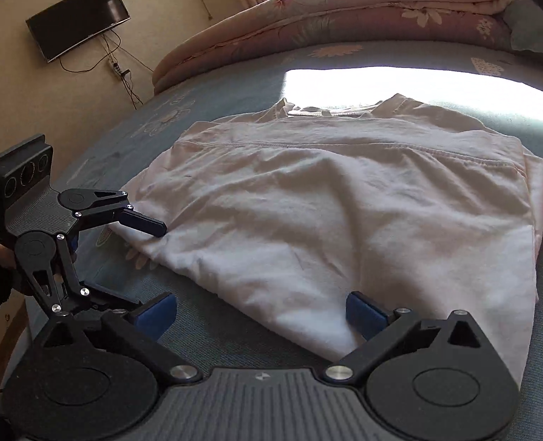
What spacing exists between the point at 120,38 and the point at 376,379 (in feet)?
7.46

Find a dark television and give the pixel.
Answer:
[78,21]

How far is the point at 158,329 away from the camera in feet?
0.34

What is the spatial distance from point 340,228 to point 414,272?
2.43 inches

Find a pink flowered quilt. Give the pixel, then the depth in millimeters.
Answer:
(306, 23), 680 millimeters

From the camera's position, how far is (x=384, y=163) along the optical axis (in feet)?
0.68

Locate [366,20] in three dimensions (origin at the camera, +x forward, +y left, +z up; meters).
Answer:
(0.570, -0.281, 0.587)

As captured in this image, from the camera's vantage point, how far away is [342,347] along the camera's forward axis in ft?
0.41

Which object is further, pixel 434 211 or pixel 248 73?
pixel 248 73

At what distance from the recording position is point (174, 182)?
323 millimetres

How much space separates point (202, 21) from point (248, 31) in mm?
1704

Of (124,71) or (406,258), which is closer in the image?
(406,258)

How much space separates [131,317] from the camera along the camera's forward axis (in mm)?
87

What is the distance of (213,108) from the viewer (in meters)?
0.52

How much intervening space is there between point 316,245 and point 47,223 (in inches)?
9.73

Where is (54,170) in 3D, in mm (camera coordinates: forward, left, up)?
(1267, 1401, 354)

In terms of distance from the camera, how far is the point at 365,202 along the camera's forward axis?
7.13 inches

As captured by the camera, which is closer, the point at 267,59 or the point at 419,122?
the point at 419,122

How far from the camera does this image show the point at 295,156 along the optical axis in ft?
0.85
